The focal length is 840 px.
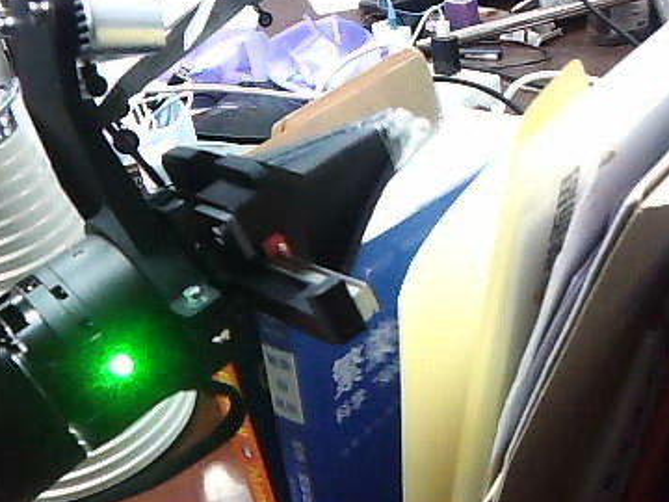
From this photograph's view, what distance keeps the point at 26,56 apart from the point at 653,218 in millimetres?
166

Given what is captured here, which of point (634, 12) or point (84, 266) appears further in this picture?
point (634, 12)

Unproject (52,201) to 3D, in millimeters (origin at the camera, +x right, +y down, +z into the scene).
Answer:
(-174, -30, 524)

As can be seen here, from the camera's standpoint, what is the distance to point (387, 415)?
0.35 m

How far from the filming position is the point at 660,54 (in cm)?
19.0

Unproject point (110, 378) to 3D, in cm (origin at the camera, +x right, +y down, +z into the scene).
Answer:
(-6.5, 3.7, 24.3)

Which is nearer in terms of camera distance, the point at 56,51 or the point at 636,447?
the point at 56,51

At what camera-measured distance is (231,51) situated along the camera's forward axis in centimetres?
101.7

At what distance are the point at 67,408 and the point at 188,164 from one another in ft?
0.30

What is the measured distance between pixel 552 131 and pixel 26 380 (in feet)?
0.50

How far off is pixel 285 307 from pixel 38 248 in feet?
1.07

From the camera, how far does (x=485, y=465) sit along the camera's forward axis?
0.794 feet

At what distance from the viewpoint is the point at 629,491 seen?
0.29m

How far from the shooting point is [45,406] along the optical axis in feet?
0.77

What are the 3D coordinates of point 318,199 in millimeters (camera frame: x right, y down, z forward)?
(-5, -16, 263)

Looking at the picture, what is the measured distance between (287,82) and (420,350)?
0.78m

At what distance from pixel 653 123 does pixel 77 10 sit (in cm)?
14.2

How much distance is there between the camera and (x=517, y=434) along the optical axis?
0.21 m

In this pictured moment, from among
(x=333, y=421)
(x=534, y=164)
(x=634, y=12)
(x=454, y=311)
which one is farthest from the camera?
(x=634, y=12)

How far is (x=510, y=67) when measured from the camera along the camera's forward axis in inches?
42.30

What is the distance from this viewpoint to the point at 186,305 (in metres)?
0.25

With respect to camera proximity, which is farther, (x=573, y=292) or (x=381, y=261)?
(x=381, y=261)

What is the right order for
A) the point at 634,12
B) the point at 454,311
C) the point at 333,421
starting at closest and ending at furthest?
1. the point at 454,311
2. the point at 333,421
3. the point at 634,12
